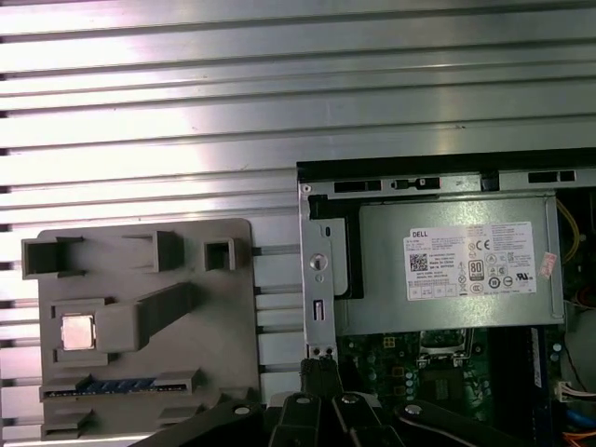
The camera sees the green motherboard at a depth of 353 mm.
